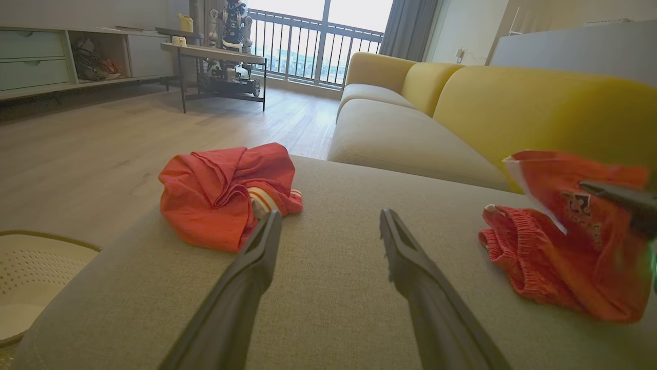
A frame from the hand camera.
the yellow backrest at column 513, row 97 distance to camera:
87.9 centimetres
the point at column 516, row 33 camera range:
153.2 centimetres
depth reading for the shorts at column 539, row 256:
27.3 centimetres
